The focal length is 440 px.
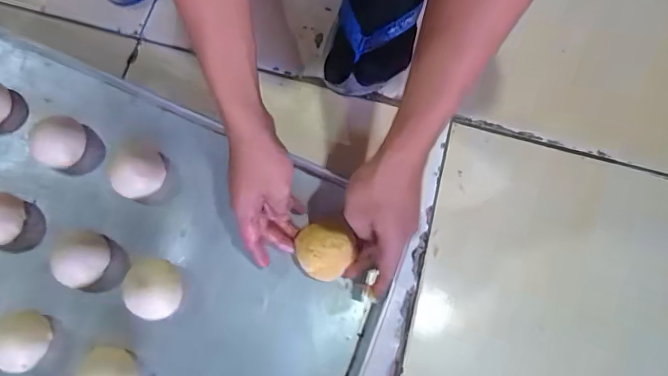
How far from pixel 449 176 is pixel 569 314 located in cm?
19.7

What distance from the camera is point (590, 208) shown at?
0.56 meters

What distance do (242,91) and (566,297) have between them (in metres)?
0.42

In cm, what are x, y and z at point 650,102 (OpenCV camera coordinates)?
(40.1, -11.1, 61.0)

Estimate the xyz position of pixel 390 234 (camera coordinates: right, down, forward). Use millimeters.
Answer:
(46, 39, 390)

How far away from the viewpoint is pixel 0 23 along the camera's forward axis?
531 millimetres

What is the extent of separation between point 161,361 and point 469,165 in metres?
0.41

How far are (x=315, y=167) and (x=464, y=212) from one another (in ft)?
0.58

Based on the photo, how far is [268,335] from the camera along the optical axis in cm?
47.6

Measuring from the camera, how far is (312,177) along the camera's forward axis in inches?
20.42

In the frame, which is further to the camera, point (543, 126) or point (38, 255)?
point (543, 126)

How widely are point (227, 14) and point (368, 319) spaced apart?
329 mm

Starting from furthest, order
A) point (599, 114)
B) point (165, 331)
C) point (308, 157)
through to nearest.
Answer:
1. point (599, 114)
2. point (308, 157)
3. point (165, 331)

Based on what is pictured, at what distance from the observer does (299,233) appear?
0.47 m

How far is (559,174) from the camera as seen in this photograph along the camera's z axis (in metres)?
0.55

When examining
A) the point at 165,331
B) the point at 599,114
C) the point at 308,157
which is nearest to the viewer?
the point at 165,331

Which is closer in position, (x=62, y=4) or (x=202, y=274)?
(x=202, y=274)

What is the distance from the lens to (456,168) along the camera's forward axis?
535mm

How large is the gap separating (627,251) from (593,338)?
0.11 m

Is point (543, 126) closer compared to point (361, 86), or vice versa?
point (361, 86)

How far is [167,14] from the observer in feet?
1.83

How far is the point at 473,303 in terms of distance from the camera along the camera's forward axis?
20.07 inches

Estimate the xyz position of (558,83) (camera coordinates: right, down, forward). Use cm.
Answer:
(31.9, -15.1, 67.1)
